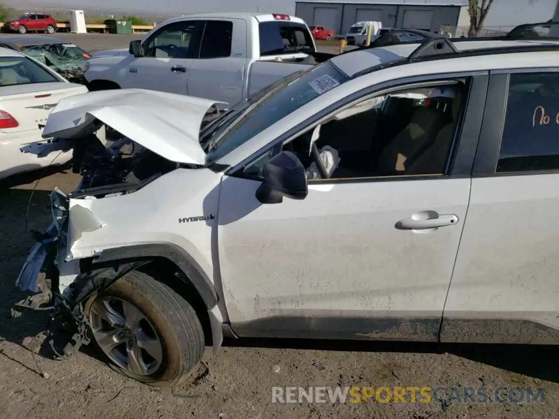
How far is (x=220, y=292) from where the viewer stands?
7.99ft

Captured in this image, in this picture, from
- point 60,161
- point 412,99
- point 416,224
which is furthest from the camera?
point 60,161

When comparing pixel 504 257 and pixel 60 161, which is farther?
pixel 60 161

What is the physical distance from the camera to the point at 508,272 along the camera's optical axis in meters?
2.27

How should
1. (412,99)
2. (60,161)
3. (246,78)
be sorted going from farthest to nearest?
(246,78) > (60,161) > (412,99)

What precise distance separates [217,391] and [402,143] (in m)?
1.84

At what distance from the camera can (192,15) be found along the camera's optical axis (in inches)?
265

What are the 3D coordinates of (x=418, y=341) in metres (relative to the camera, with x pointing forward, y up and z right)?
(2.52, -0.75, 0.79)

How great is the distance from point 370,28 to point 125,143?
24578 mm

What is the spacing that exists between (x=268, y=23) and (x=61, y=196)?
488 centimetres

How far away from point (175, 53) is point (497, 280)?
19.7ft

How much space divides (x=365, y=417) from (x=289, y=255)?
3.46 ft

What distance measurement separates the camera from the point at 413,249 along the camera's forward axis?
2.24 meters

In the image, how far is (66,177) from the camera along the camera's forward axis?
580 centimetres

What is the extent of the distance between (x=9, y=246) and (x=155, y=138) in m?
2.64

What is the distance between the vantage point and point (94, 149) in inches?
115

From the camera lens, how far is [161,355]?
252 cm

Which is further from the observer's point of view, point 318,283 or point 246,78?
point 246,78

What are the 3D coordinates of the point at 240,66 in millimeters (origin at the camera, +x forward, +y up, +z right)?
(6129, 1997, -538)

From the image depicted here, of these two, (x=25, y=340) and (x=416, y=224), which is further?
(x=25, y=340)

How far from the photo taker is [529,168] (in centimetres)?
221

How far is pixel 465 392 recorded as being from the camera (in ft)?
8.71

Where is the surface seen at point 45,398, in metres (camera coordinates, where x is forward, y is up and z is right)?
(2.58, -1.11, -1.37)
